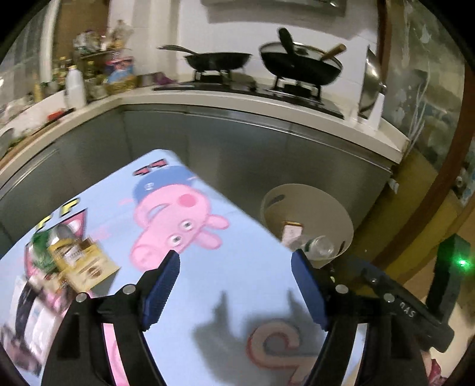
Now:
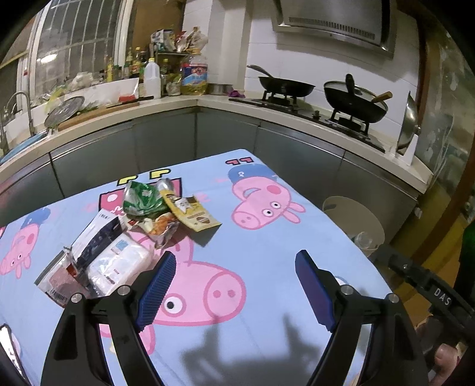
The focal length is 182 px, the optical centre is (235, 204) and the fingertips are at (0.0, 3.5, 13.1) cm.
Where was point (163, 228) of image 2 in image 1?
[61, 289]
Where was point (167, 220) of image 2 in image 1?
[62, 278]
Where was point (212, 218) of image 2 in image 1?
[108, 264]
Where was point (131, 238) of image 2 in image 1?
[44, 302]
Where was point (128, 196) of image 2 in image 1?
[33, 252]
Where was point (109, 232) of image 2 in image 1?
[27, 299]
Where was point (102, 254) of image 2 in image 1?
[28, 323]
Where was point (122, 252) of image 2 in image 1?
[39, 320]
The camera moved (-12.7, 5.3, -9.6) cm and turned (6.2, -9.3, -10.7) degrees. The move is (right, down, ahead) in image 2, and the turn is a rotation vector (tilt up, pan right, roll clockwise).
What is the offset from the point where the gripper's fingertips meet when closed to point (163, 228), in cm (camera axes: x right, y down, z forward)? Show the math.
In image 1: (61, 289)
Lens distortion: too large to triangulate
Depth ≈ 26.7 cm
Right of the camera ≈ -11.2 cm
Down from the camera ≈ 3.9 cm
From the fingertips = (right, down, depth) − fingertips = (-11.2, 3.9, 26.7) − (0.0, 3.5, 13.1) = (-11.2, 0.4, 13.6) cm
Between the fingers? no
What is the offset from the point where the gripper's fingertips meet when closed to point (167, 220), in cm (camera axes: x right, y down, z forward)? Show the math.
In image 1: (62, 278)
Lens distortion: too large to triangulate
Depth ≈ 28.1 cm
Right of the camera ≈ -11.0 cm
Down from the camera ≈ 2.6 cm
From the fingertips = (right, down, depth) − fingertips = (-11.0, 2.6, 28.1) − (0.0, 3.5, 13.1) = (-11.0, -0.9, 15.0) cm
Between the fingers? no
